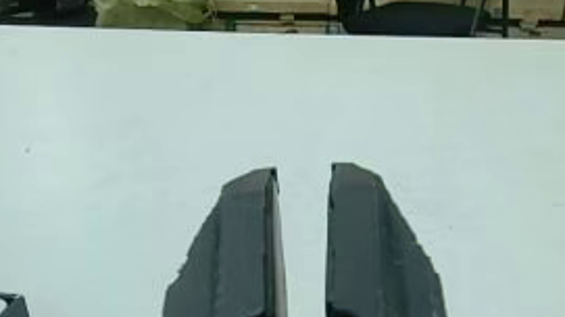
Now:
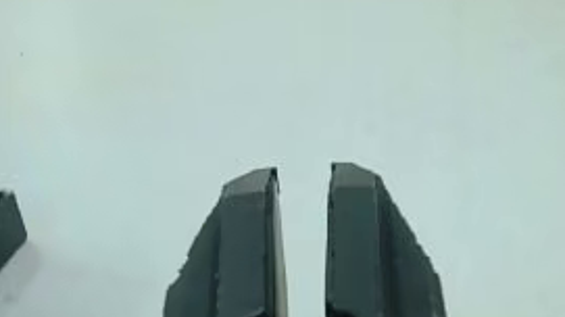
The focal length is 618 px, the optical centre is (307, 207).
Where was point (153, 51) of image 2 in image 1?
[153, 145]
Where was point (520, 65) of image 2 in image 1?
[501, 152]
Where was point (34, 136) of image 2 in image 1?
[41, 234]
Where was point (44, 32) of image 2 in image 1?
[50, 128]
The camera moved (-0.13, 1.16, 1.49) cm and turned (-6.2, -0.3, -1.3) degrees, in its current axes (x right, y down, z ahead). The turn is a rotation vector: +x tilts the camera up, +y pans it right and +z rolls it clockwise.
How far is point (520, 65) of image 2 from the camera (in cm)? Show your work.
Same point in image 1: (501, 152)
Lens distortion: small
Without the rotation = (501, 152) rotated by (6.2, 0.3, 1.3) degrees = (510, 88)
Disparity in y = 88 - 65 = 23 px
Pixels from centre = 88 - 207 = -119 px
Depth = (focal length * move down - pixels from centre * move ahead) / disparity = (618 * 1.16 - (-119) * 1.49) / 23 = (716.88 - (-177.31)) / 23 = 894.19 / 23 = 38.9 cm
